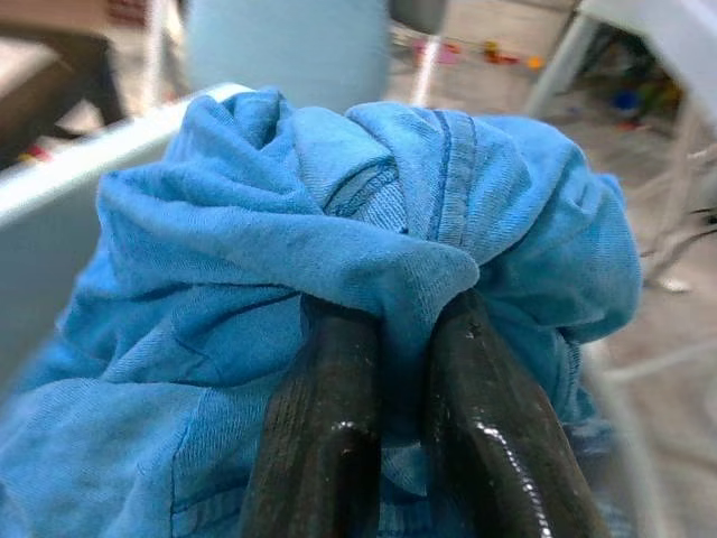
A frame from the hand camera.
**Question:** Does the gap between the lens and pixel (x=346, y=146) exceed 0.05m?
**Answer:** yes

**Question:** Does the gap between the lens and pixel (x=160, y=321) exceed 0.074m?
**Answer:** yes

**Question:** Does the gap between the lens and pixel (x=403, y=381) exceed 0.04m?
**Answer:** yes

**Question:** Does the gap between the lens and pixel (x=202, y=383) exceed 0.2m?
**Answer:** no

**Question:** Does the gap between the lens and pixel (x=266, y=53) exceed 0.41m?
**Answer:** yes

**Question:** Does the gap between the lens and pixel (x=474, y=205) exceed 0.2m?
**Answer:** no

